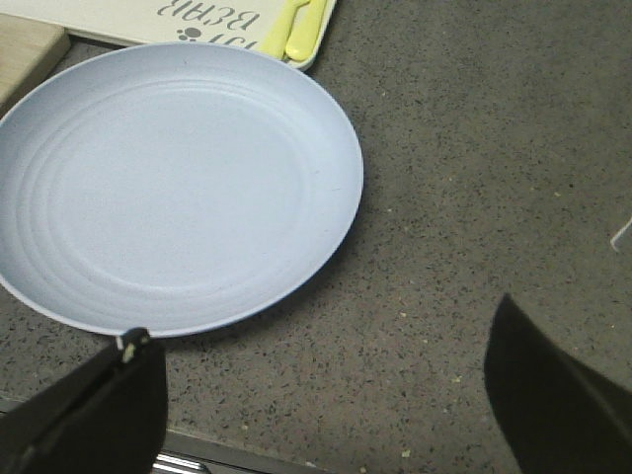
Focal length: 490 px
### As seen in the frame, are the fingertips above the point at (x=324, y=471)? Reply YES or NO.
YES

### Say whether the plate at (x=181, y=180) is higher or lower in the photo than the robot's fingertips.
higher

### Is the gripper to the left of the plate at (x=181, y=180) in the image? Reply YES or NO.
NO

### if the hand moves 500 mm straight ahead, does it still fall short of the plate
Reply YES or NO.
NO

